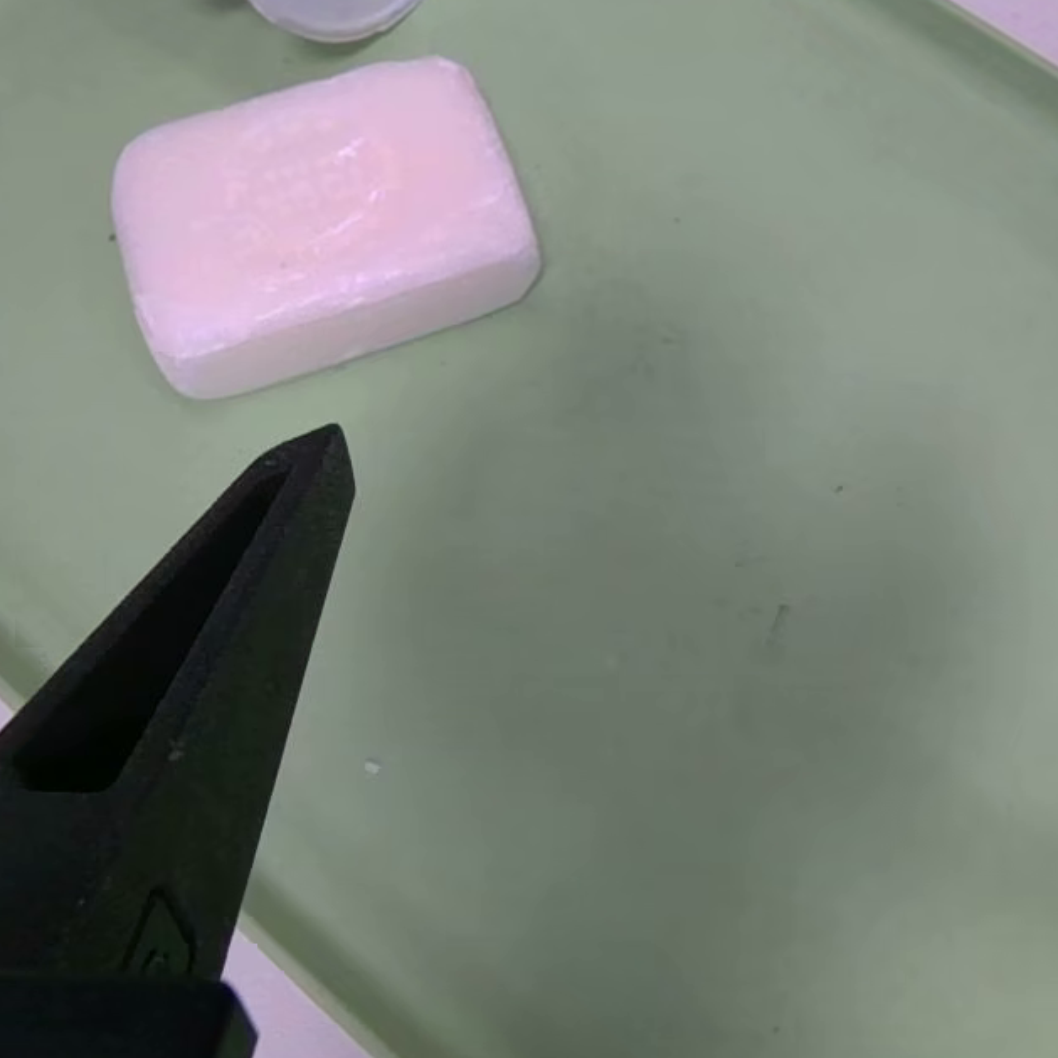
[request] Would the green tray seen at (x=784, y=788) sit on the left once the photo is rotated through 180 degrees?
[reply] Yes
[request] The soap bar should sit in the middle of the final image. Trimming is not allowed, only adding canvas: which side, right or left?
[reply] Left
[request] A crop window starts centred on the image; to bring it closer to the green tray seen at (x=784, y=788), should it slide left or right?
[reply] Right
